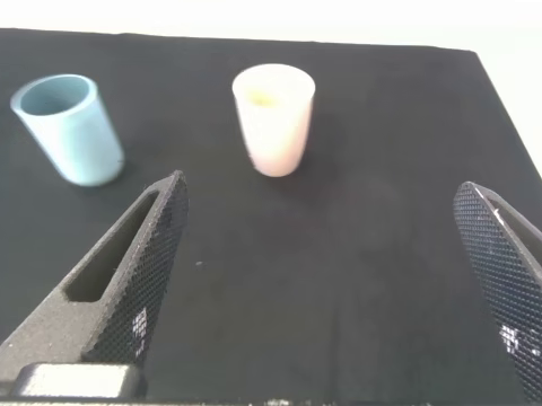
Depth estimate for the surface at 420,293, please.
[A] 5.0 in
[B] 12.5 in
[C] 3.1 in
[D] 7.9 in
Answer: B
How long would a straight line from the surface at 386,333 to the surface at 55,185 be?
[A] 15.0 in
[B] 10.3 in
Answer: A
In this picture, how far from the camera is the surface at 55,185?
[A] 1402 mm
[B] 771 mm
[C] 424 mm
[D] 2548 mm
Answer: C
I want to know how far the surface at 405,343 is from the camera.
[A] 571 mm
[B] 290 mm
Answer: B
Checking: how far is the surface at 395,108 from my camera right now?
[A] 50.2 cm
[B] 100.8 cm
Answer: A
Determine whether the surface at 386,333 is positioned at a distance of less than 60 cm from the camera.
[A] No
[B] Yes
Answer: B
